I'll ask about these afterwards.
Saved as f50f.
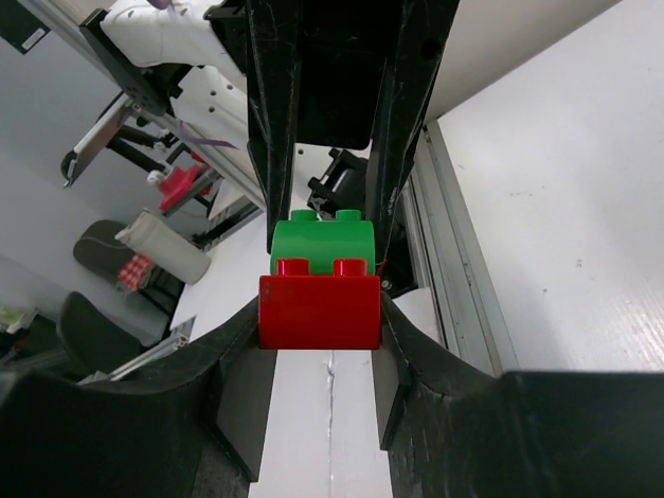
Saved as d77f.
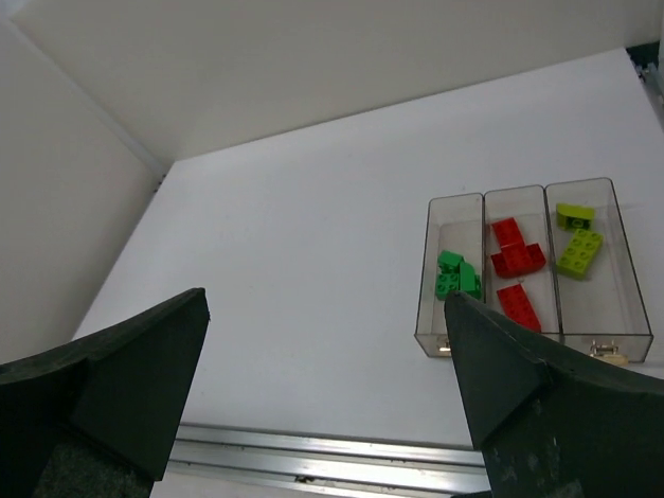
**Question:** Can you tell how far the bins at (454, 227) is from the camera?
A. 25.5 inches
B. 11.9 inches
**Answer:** A

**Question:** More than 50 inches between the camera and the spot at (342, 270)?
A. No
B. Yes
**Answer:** A

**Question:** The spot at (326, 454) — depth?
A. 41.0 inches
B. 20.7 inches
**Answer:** B

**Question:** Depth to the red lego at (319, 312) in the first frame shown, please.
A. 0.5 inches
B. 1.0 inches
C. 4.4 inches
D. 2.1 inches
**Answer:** C

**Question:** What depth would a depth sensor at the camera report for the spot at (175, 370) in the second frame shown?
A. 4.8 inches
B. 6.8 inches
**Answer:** A

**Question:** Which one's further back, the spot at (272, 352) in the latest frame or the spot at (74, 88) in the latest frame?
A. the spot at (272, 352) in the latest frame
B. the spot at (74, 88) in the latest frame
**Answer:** B

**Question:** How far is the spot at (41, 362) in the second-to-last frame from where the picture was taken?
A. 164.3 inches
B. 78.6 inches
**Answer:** B

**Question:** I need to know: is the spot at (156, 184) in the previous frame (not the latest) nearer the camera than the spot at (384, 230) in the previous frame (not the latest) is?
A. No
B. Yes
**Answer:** A

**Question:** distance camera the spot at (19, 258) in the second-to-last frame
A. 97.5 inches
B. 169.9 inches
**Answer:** A

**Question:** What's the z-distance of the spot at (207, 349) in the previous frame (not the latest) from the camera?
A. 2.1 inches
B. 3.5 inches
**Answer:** B

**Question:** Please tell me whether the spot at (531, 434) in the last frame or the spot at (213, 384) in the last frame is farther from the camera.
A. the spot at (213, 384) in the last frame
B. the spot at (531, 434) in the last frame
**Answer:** A

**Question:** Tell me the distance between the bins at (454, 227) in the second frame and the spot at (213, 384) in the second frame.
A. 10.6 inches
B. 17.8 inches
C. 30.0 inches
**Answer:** B

